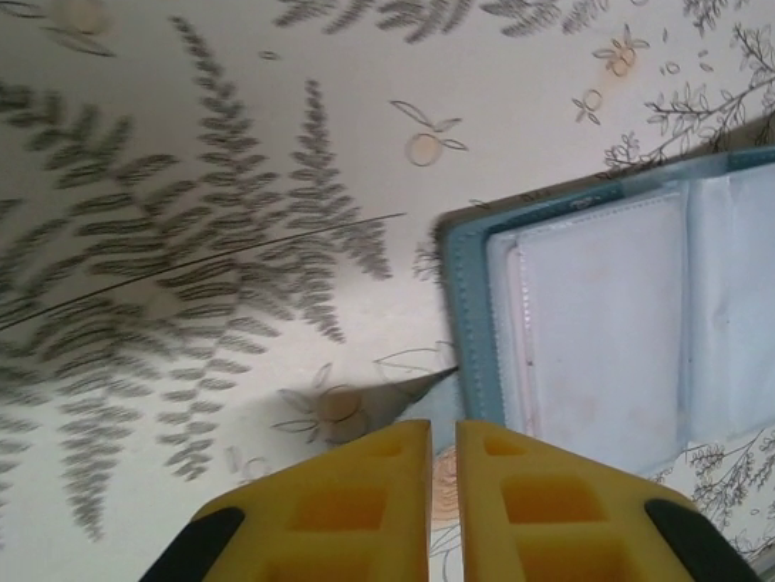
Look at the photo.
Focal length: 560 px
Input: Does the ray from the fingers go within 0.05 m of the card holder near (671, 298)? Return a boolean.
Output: false
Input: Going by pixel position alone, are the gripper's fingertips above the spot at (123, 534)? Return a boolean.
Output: true
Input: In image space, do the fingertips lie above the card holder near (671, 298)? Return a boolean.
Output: false
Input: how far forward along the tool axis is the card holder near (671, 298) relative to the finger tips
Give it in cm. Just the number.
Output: 7.5
